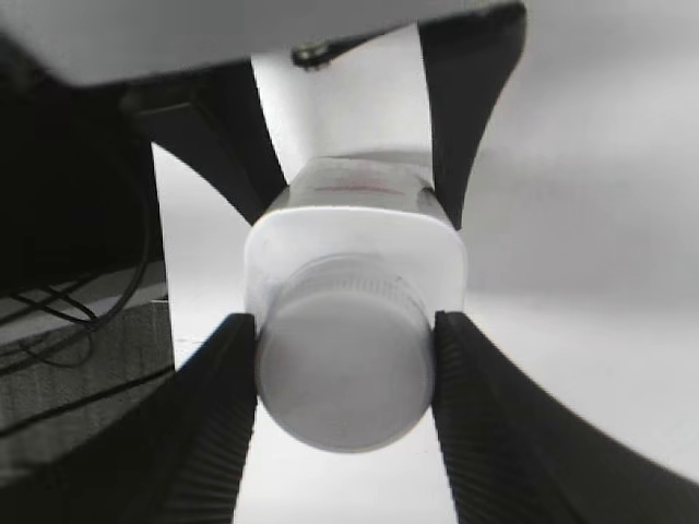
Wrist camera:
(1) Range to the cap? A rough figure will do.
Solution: 0.11 metres
